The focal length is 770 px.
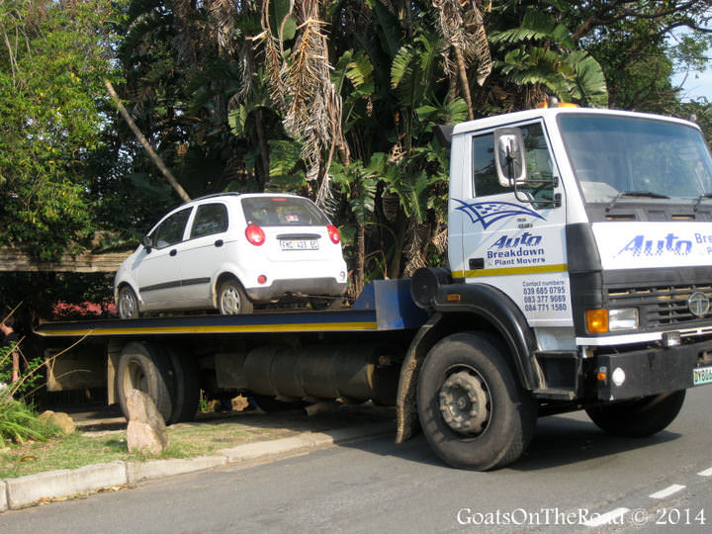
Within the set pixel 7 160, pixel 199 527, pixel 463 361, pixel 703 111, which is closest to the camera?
pixel 199 527

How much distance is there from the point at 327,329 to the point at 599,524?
3.18m

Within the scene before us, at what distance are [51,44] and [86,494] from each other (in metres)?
9.90

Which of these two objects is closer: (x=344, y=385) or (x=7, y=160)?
(x=344, y=385)

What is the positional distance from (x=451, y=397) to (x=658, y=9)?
1405 centimetres

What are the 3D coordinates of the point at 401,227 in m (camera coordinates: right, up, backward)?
(0.88, 0.75, -14.70)

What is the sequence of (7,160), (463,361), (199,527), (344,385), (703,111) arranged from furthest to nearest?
(703,111) → (7,160) → (344,385) → (463,361) → (199,527)

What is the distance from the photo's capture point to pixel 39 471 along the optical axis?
20.5 ft

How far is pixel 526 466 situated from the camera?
21.0ft

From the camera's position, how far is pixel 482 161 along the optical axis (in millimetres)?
6504

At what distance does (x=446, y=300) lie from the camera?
640 centimetres

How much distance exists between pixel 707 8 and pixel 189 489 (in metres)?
15.5

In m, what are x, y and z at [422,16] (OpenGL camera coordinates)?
(1.23, 4.63, -14.19)

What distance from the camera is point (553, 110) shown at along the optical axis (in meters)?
6.05

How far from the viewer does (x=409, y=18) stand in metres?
13.7

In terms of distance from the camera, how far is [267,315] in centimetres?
774

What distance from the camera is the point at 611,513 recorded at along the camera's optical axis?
487 cm

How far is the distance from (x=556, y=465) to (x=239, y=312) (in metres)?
4.04

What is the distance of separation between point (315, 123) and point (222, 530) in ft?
27.2

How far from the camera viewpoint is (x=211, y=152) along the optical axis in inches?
677

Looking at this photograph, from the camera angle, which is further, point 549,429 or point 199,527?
point 549,429

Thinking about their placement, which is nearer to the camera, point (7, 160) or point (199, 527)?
point (199, 527)

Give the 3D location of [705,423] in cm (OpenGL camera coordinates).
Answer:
(360, -162, -792)
